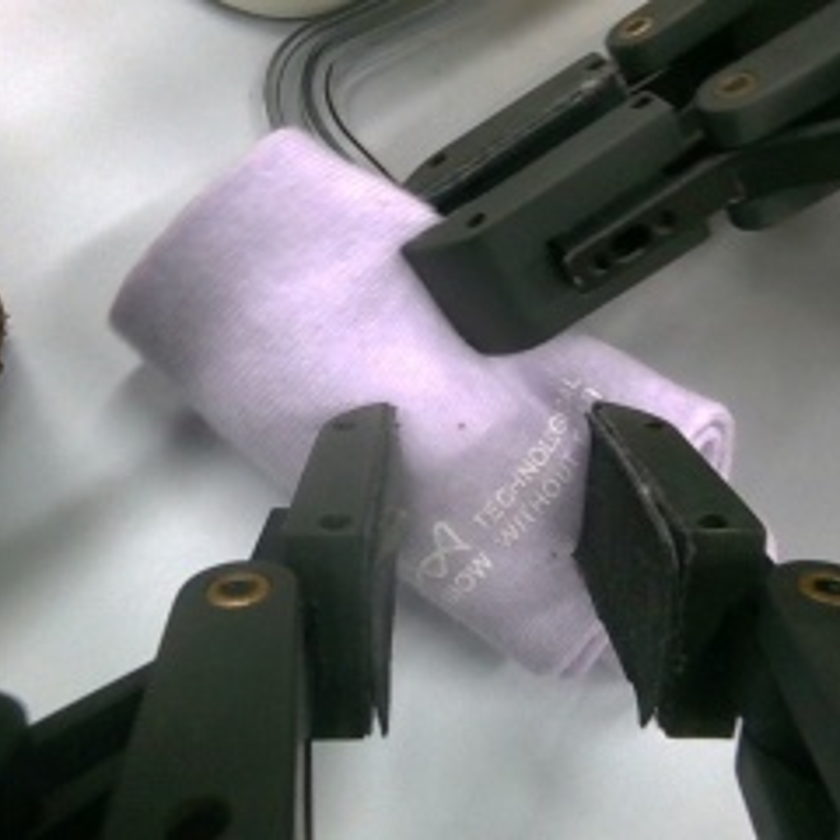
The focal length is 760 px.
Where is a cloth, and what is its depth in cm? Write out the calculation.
Pixel: (327, 316)
Endpoints: (169, 232), (579, 507)
Span in pixels = √((579 − 169)² + (507 − 232)²) = 494 px
Physical span ≈ 6.7 cm
Distance from the camera = focal length × physical span / span in pixels = 760 × 6.7 / 494 = 10.3 cm
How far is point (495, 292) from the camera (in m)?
0.104
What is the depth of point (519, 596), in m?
0.096
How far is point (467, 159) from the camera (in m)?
0.112
